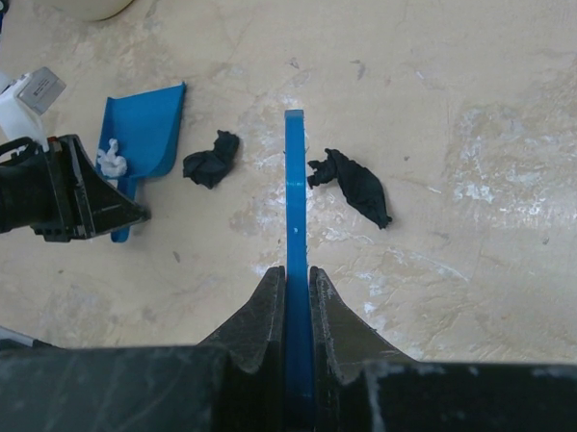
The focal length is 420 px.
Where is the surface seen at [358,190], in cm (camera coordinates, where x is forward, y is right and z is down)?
(35.9, 6.1, -2.1)

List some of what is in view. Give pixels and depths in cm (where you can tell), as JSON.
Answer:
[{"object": "pan", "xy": [144, 123], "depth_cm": 49.6}, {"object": "blue hand brush", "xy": [295, 191]}]

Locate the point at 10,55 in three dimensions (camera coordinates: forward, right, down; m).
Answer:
(0.674, -0.439, -0.253)

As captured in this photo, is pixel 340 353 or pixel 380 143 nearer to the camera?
pixel 340 353

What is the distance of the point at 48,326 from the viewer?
560 millimetres

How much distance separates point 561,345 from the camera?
28.2 cm

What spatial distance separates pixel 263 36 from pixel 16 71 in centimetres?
45.4

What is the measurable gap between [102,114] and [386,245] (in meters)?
0.41

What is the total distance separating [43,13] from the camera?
0.64 meters

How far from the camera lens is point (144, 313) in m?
0.48

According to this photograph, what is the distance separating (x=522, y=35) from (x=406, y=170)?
0.438ft

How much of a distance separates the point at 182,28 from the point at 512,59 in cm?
35.7

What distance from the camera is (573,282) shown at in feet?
0.93

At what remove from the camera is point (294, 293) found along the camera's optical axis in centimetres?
12.5

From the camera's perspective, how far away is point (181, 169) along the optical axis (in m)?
0.47

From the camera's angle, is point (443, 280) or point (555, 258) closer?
point (555, 258)

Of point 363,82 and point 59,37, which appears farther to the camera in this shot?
point 59,37

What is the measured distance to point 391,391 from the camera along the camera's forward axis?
0.04 metres
